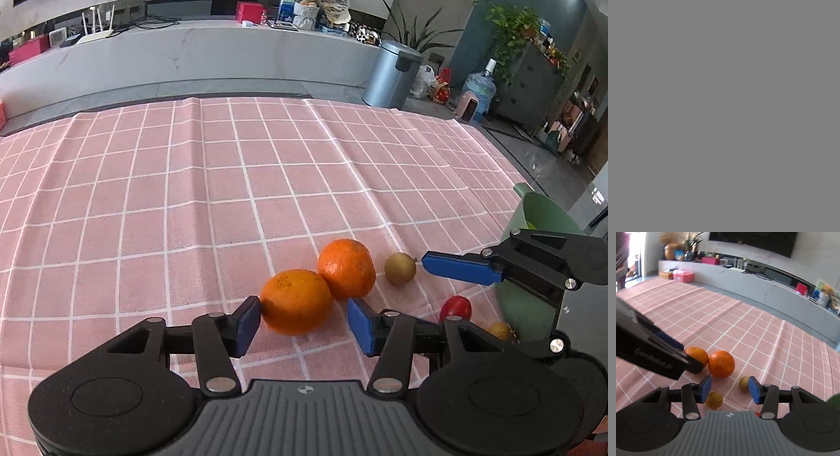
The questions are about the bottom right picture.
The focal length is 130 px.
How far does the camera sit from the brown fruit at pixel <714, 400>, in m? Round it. Its depth is about 0.15 m.
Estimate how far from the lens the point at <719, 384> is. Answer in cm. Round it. Its depth is about 19 cm.
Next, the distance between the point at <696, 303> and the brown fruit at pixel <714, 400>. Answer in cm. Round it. approx 31 cm
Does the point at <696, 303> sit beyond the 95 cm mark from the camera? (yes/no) No.
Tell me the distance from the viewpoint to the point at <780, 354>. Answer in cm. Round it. About 27 cm from the camera.
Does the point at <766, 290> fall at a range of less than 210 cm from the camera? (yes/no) Yes.
